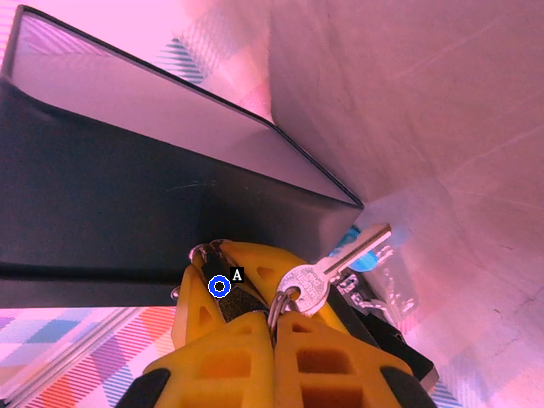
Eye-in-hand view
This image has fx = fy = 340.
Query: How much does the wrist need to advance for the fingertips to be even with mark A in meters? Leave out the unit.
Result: 0.020
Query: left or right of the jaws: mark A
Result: left
